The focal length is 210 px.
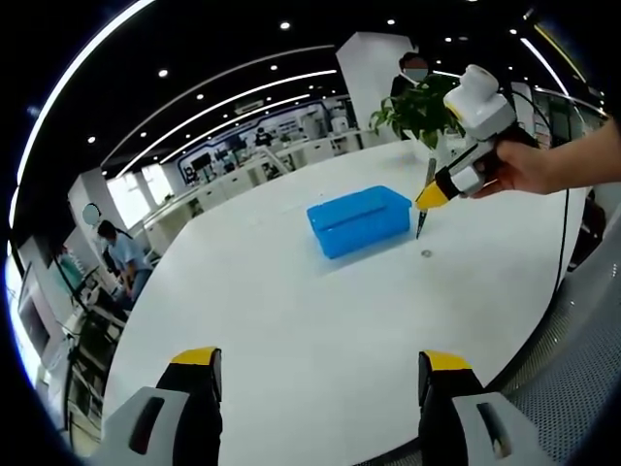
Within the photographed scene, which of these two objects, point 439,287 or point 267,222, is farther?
point 267,222

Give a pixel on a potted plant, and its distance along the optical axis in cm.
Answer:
(416, 107), 48.7 cm

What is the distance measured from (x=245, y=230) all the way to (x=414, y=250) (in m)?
0.456

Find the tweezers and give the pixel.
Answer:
(422,217)

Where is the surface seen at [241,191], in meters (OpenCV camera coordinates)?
(-1.037, -0.758, 2.408)

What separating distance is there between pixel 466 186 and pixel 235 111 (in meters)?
5.639

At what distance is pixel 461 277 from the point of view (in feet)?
0.734

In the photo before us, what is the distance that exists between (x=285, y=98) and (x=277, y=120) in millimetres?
656

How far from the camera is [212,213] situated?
929 millimetres

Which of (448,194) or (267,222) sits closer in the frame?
(448,194)

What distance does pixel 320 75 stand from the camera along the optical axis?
3619 millimetres

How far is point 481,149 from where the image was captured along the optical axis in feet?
0.492

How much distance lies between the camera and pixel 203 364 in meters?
0.074

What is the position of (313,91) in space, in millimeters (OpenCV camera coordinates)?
(-212, -4098, 4119)

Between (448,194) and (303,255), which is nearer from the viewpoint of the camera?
(448,194)

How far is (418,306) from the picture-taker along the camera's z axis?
0.710 ft

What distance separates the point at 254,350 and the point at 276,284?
0.400ft

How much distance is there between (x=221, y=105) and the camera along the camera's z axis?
3329 millimetres

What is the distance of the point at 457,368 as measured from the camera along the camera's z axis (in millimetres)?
70
